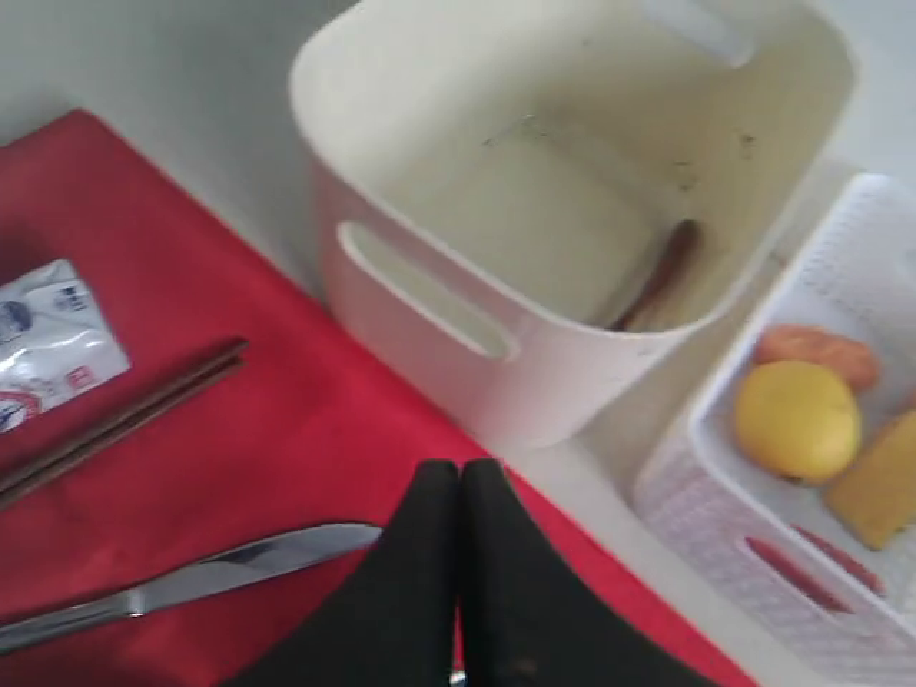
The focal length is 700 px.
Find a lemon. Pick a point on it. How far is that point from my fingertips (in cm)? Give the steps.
Where the fingertips would meet: pixel (464, 514), depth: about 12.0 cm
Lemon: pixel (796, 411), depth: about 32.9 cm
Ahead = object depth - fingertip depth = 32.9 - 12.0 = 20.9 cm
Right of the fingertips: about 15.7 cm
Down from the fingertips: about 1.0 cm
Straight-line distance = sqrt(ahead^2 + right^2 + down^2) = sqrt(20.9^2 + 15.7^2 + 1.0^2) = 26.2 cm
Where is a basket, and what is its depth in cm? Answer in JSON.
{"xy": [510, 150], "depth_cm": 44.9}
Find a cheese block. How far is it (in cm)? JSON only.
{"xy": [873, 497], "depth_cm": 33.9}
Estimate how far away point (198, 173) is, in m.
0.39
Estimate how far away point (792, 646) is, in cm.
32.0
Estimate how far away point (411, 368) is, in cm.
32.9
